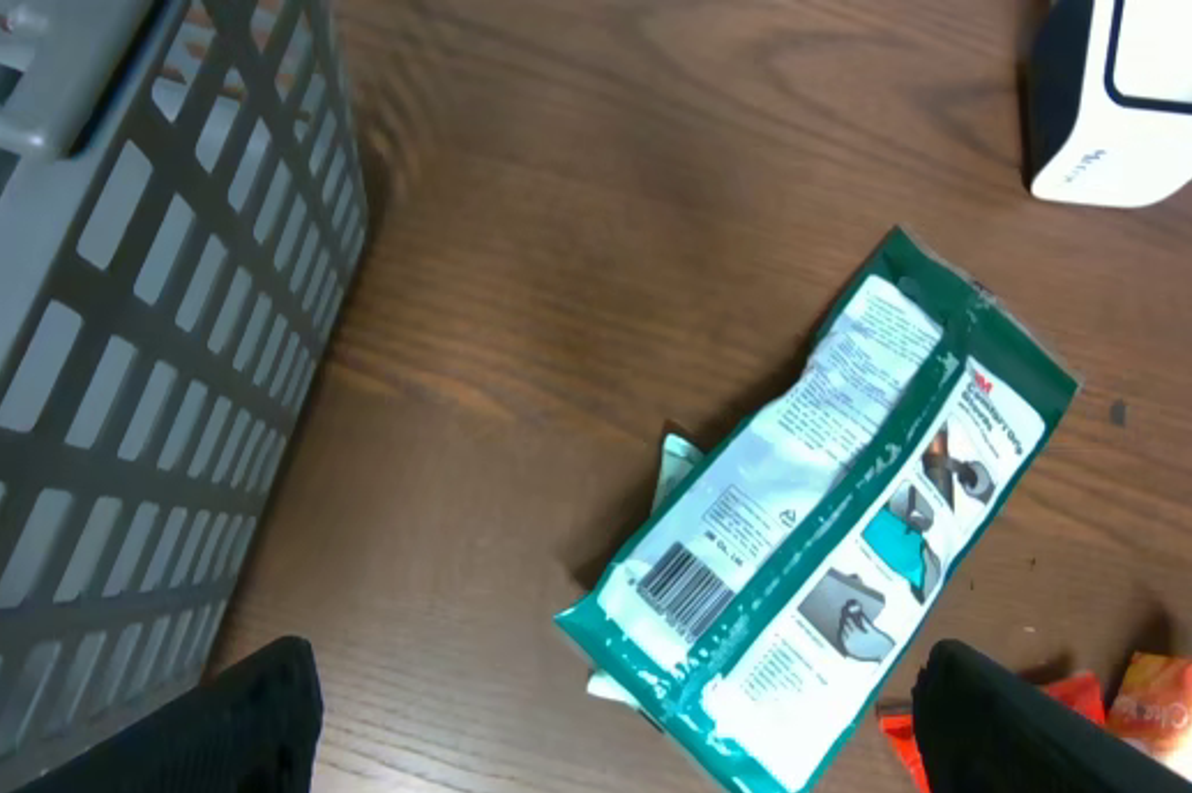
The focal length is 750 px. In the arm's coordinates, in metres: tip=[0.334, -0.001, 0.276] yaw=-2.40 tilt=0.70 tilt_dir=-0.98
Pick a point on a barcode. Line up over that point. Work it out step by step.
Barcode: at (681, 586)
Where the gripper would land: (536, 613)
Error right in the picture: about 0.062 m
Error up in the picture: about 0.013 m
Picture right, in the arm's axes = (cos(yaw), sin(yaw)) = (cos(-2.40), sin(-2.40)) = (-0.737, -0.675)
Picture up, in the arm's axes = (-sin(yaw), cos(yaw)) = (0.675, -0.737)
Move = error right * picture right + error up * picture up = 0.062 * (-0.737, -0.675) + 0.013 * (0.675, -0.737) = (-0.037, -0.051) m
New position = tip + move = (0.334, -0.001) + (-0.037, -0.051) = (0.297, -0.052) m
Length of the move = sqrt((-0.037)^2 + (-0.051)^2) = 0.063 m
Already lined up (within 0.02 m)? 0.063 >= 0.02, so no
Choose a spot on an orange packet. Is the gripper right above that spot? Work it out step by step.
Orange packet: at (1183, 704)
Where the gripper would land: (536, 613)
Error right in the picture: about 0.303 m
Error up in the picture: about -0.039 m
Picture right, in the arm's axes = (cos(yaw), sin(yaw)) = (cos(-2.40), sin(-2.40)) = (-0.737, -0.675)
Picture up, in the arm's axes = (-sin(yaw), cos(yaw)) = (0.675, -0.737)
Move = error right * picture right + error up * picture up = 0.303 * (-0.737, -0.675) + (-0.039) * (0.675, -0.737) = (-0.250, -0.176) m
New position = tip + move = (0.334, -0.001) + (-0.250, -0.176) = (0.084, -0.177) m
Length of the move = sqrt((-0.250)^2 + (-0.176)^2) = 0.306 m
Lined up (within 0.02 m)? 0.306 >= 0.02, so no
